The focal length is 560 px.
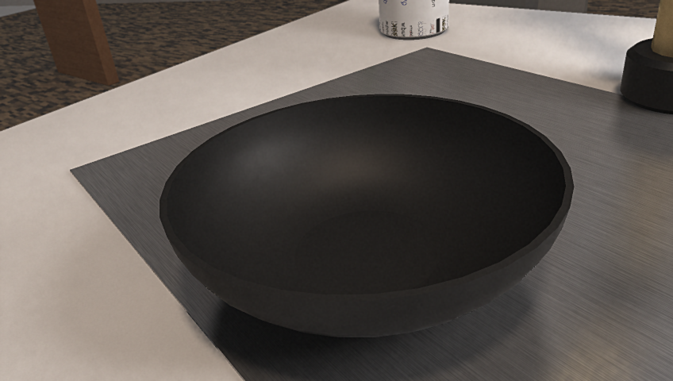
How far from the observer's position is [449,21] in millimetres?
641

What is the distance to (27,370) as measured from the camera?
0.760 ft

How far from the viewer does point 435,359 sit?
0.216 m

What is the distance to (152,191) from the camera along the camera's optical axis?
1.149 feet

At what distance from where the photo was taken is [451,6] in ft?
2.288

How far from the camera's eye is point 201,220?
0.870 ft

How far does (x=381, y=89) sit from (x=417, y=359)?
0.962 ft

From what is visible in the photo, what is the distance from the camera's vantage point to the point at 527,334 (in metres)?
0.223

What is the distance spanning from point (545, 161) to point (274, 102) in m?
0.261

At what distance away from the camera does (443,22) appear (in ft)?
1.929

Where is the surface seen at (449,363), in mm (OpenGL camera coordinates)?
(43, -66, -214)

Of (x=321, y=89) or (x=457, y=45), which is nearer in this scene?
(x=321, y=89)

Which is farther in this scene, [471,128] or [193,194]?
[471,128]

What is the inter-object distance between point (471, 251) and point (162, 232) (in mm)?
165

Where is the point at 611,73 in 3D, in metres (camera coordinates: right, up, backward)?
(0.224, 0.095, -0.460)

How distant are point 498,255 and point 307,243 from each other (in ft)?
0.302
